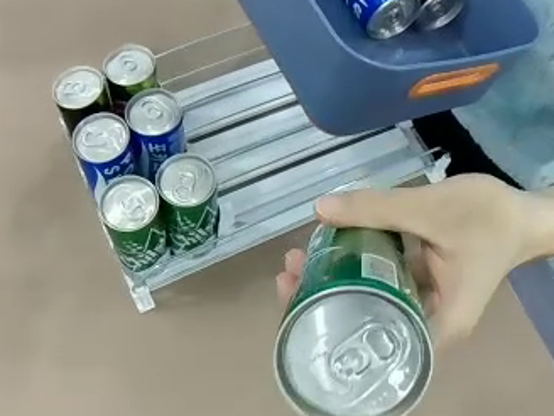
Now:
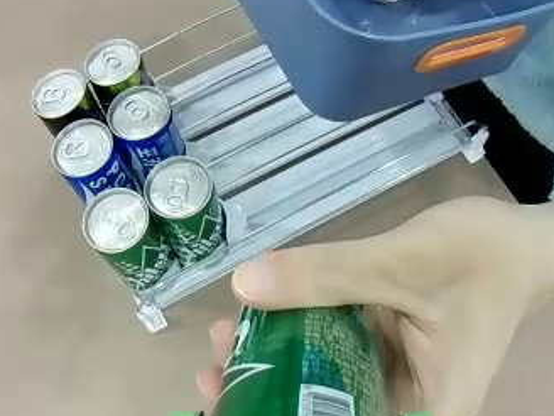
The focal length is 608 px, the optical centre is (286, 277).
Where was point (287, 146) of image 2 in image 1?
[273, 156]
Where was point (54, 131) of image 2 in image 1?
[71, 120]
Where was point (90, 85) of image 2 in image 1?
[107, 83]
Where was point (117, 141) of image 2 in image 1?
[133, 134]
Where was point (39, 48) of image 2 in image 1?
[48, 45]
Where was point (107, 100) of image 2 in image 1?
[122, 98]
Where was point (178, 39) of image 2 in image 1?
[179, 51]
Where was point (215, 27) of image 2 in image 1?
[213, 44]
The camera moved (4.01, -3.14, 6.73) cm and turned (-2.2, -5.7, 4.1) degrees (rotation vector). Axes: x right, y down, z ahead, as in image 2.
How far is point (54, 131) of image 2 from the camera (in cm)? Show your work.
In image 1: (71, 120)
Lens distortion: too large to triangulate
Depth ≈ 51.2 cm
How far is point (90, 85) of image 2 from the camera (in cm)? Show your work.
In image 1: (107, 83)
Lens distortion: too large to triangulate
Depth ≈ 50.7 cm
